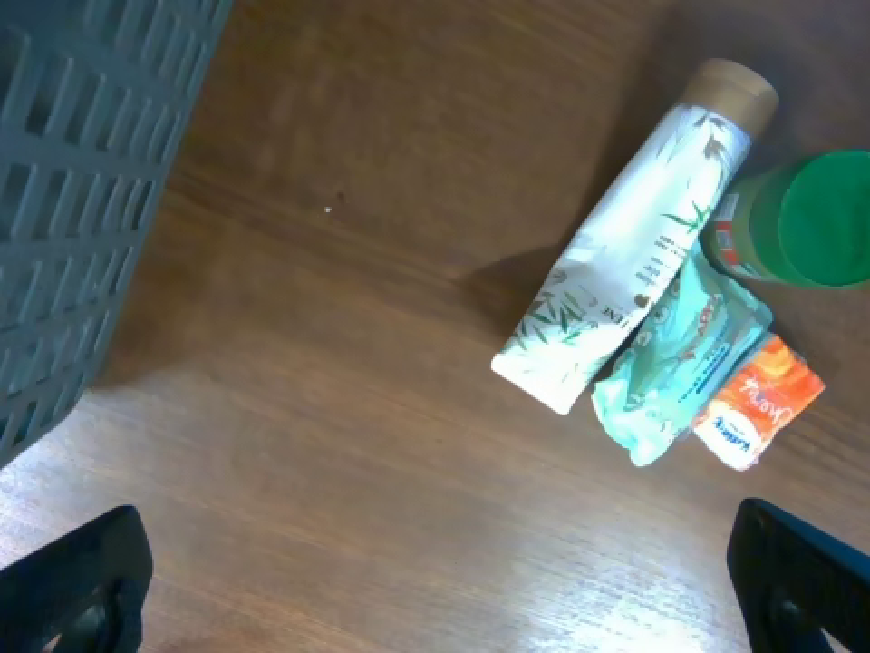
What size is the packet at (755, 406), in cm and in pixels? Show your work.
Actual size ≈ 7.7 cm
Edges: (713, 452), (800, 358)
Size in the image = √((800 − 713)² + (452 − 358)²) = 128 px
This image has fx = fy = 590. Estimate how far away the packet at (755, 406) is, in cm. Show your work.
Depth = focal length × actual size ÷ size in the image = 590 × 7.7 ÷ 128 = 35.5 cm
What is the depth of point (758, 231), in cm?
29.4
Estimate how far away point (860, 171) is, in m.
0.28
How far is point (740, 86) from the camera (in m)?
0.30
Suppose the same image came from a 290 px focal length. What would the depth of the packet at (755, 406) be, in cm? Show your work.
Depth = focal length × actual size ÷ size in the image = 290 × 7.7 ÷ 128 = 17.4 cm
